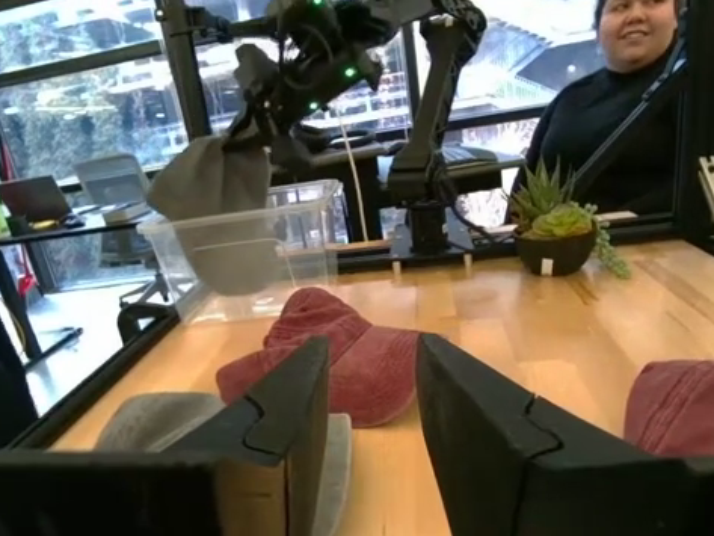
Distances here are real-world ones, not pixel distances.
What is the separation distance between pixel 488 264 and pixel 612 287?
6.93 inches

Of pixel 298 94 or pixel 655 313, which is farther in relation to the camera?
pixel 298 94

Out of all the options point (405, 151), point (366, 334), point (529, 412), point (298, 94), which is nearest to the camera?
point (529, 412)

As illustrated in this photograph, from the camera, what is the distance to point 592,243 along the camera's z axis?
631 millimetres

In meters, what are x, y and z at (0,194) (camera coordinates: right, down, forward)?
(-1.955, -0.406, 2.565)

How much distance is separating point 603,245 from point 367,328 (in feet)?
1.226

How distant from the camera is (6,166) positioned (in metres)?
3.563

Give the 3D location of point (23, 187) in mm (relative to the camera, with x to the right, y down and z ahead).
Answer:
(-1818, -436, 2555)

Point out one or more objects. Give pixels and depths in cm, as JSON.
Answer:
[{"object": "bin", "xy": [252, 268], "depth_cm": 62.7}]

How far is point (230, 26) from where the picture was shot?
1213mm

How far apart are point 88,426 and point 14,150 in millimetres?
3993

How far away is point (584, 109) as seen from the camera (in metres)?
1.260

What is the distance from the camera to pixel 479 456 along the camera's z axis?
7.4 cm

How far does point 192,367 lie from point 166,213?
204 mm

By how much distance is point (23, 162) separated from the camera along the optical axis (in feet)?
11.646

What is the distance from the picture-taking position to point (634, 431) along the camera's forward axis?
0.312 meters

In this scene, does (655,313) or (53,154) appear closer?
(655,313)

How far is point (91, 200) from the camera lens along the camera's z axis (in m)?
3.219
